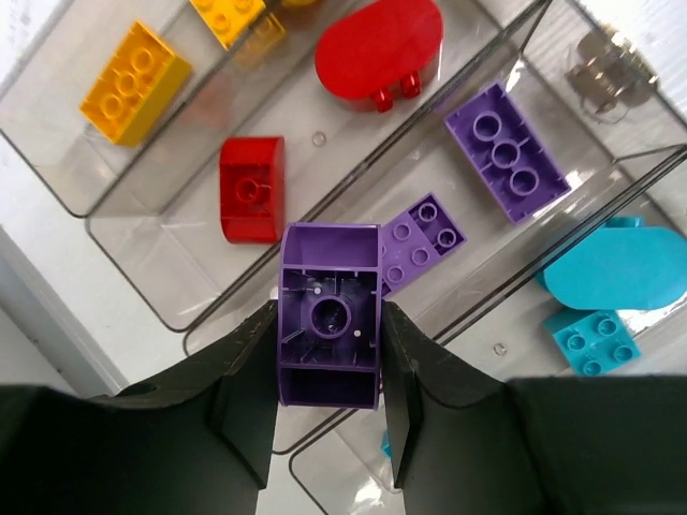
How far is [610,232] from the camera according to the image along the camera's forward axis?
0.19 meters

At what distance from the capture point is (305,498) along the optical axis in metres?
0.28

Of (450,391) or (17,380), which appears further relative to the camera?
(17,380)

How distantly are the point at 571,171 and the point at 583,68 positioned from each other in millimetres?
56

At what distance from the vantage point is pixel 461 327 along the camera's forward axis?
18.3 cm

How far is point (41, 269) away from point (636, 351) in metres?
0.37

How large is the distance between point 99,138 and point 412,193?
0.20 m

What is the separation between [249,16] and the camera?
0.22m

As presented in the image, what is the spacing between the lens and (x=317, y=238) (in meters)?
0.15

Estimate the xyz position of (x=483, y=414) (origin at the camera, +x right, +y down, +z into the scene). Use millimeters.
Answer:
(14, 16, 44)

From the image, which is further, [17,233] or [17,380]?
[17,380]

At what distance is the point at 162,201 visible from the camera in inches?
10.28

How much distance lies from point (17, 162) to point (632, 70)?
360 millimetres

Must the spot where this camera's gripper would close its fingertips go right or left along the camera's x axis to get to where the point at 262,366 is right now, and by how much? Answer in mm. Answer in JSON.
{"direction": "left", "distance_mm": 18}

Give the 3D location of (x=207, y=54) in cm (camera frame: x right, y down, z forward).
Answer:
(-8.3, -12.5, 24.8)

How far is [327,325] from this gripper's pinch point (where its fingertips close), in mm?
11

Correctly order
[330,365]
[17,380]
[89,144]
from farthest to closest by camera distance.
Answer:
[17,380] > [89,144] > [330,365]

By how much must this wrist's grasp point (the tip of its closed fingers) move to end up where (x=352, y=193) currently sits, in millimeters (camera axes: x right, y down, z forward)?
(9, -56, 89)

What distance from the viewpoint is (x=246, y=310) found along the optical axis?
263 mm

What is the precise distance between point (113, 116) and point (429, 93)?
18.1 cm

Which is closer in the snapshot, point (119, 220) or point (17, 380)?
point (119, 220)

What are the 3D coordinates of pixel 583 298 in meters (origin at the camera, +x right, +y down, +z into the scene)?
(0.111, 0.017, 0.195)

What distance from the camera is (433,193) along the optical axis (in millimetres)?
214

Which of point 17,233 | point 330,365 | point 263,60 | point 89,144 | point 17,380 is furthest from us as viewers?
point 17,380

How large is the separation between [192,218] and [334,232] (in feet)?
0.49

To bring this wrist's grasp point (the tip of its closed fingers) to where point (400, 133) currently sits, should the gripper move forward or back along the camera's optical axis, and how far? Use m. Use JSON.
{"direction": "forward", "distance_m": 0.027}

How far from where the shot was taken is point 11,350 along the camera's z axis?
0.34 meters
